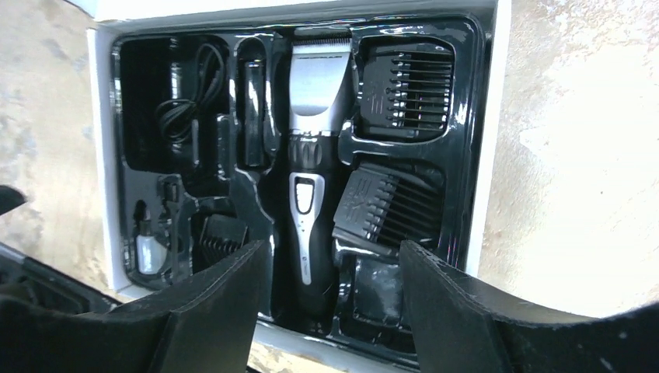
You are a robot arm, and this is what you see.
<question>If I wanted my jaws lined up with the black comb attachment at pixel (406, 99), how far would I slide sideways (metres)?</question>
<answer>0.038 m to the right or so.</answer>
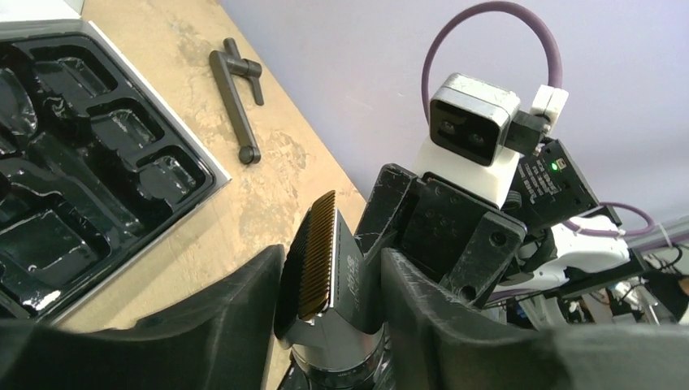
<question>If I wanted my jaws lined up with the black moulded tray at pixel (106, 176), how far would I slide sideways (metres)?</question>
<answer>0.206 m to the left or so.</answer>
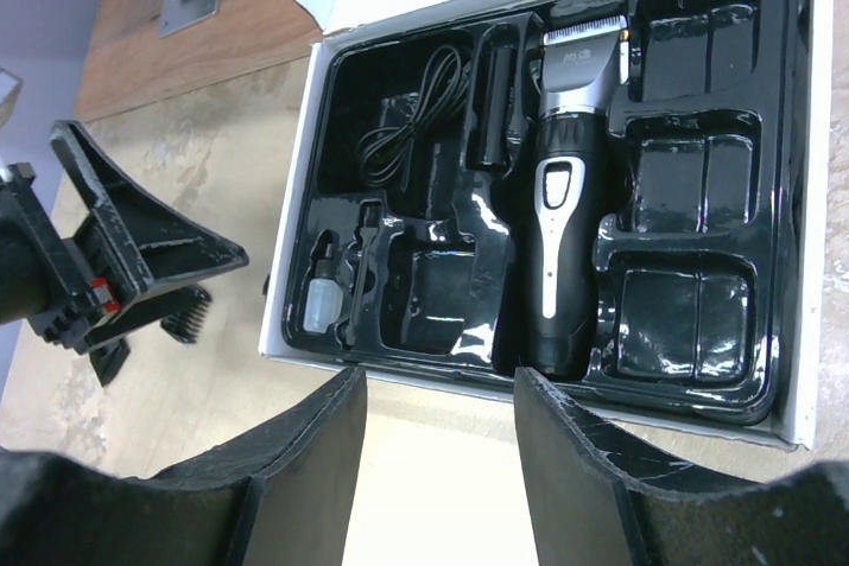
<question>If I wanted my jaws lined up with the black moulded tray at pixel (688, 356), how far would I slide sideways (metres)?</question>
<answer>0.099 m to the right or so.</answer>
